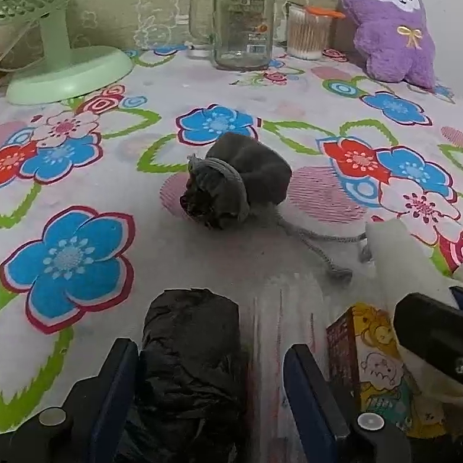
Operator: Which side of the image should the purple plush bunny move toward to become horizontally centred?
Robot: left
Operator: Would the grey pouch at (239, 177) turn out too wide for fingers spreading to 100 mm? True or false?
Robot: false
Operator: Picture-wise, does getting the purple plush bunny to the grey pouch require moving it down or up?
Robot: down
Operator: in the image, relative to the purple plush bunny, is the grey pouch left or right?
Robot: left
